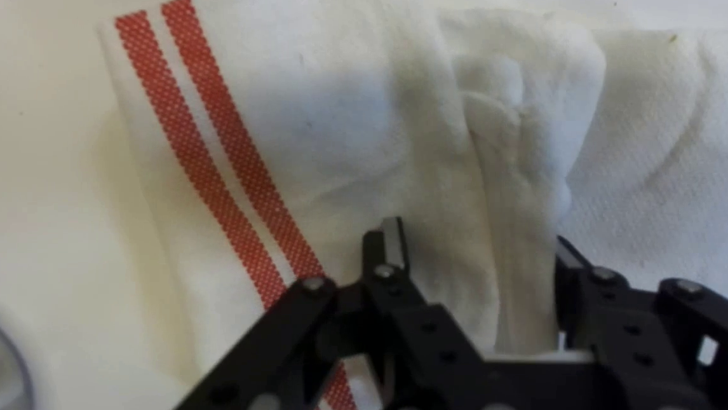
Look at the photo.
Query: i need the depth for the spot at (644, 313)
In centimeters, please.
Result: About 10.3 centimeters
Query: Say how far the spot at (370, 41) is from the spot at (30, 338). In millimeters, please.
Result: About 199 millimeters
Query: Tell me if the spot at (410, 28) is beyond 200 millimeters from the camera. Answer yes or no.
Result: No
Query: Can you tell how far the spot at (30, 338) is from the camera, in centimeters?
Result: About 21.2 centimeters
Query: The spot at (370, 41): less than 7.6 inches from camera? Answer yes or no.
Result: Yes
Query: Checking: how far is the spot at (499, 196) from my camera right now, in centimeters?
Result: About 14.5 centimeters
